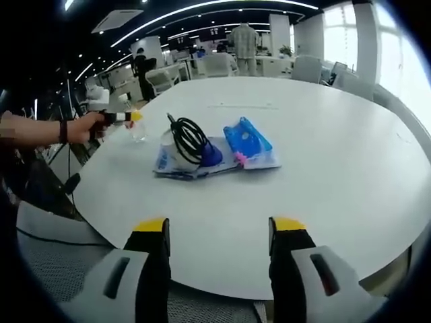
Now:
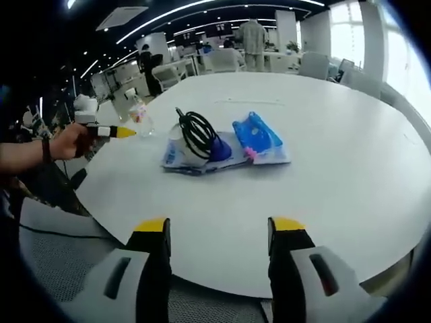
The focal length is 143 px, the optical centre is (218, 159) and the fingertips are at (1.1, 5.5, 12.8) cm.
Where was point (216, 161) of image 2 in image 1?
[207, 166]
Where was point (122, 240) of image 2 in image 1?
[118, 246]
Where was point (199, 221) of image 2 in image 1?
[193, 225]
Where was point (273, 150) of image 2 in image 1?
[263, 154]
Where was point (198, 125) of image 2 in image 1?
[190, 131]
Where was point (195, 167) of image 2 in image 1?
[187, 172]
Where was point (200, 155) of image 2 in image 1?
[191, 161]
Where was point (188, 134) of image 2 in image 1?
[179, 140]
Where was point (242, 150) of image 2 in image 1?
[233, 155]
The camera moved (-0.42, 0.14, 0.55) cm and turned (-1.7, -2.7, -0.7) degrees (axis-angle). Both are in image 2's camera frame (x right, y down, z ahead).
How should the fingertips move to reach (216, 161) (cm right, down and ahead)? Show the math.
Same point in image 1: (207, 166)
Lens distortion: small
With the camera's turn undone = (207, 166) rotated by (1.7, 2.7, 0.7) degrees = (214, 162)
Disparity in x = 214 - 216 = -2 px, too small to triangulate
Depth ≈ 30.7 cm
Right of the camera = (x - centre x) × depth / focal length = (216 - 218) × 30.7 / 143 = -0.4 cm
Down from the camera = (y - centre y) × depth / focal length = (161 - 159) × 30.7 / 143 = 0.4 cm
From the fingertips = (right, down, depth) - fingertips = (-0.4, 0.4, 30.7) - (1.1, 5.5, 12.8) = (-1.5, -5.1, 17.9) cm
Between the fingers? no
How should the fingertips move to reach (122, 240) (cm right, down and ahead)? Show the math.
Same point in image 1: (118, 246)
Lens distortion: too large to triangulate
Depth ≈ 20.0 cm
Right of the camera ≈ -19.0 cm
Down from the camera ≈ 16.1 cm
From the fingertips = (right, down, depth) - fingertips = (-19.0, 16.1, 20.0) - (1.1, 5.5, 12.8) = (-20.1, 10.6, 7.2) cm
Between the fingers? no
